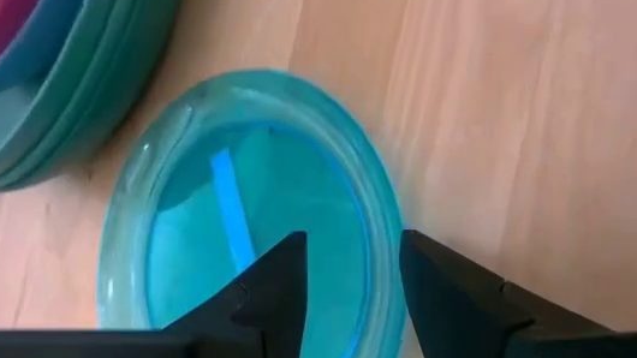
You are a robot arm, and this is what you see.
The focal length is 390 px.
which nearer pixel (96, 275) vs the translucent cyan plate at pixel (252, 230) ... The translucent cyan plate at pixel (252, 230).
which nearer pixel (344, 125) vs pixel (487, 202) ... Pixel (487, 202).
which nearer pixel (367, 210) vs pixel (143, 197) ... Pixel (367, 210).
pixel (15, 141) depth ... 16.9 cm.
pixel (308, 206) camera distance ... 15.2 cm.
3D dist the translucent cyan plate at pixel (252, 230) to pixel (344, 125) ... 5.8 cm.
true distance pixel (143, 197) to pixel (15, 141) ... 6.0 cm.
